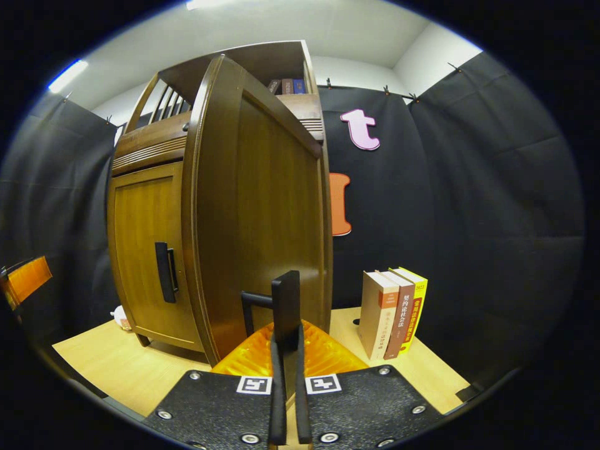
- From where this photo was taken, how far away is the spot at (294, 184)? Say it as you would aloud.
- Twenty-six centimetres
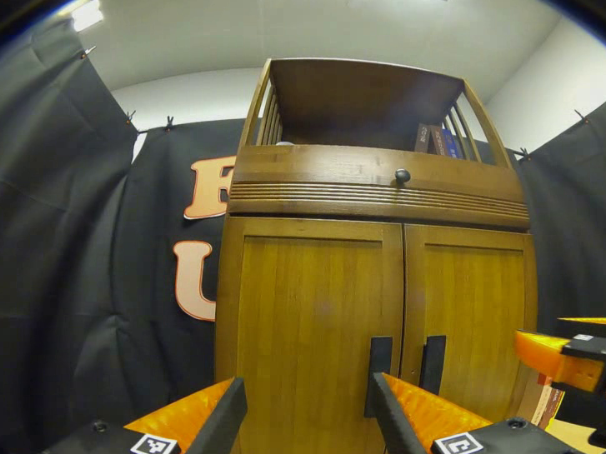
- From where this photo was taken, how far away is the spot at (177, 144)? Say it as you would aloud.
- One hundred thirteen centimetres
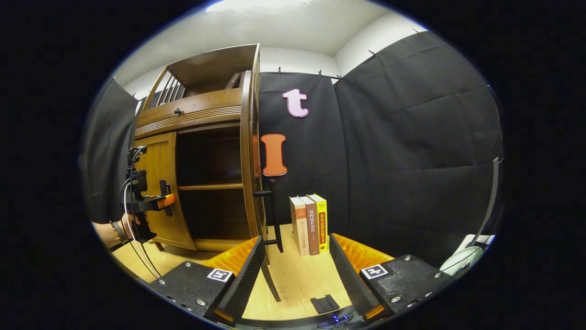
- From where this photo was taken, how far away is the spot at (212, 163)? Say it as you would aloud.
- Seventy-two centimetres
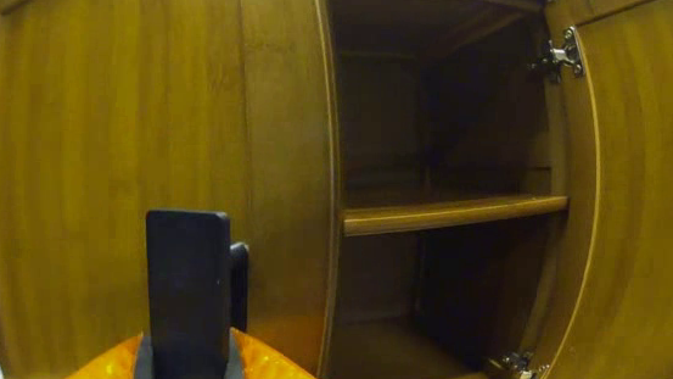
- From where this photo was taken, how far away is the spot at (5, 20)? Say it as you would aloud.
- Nineteen centimetres
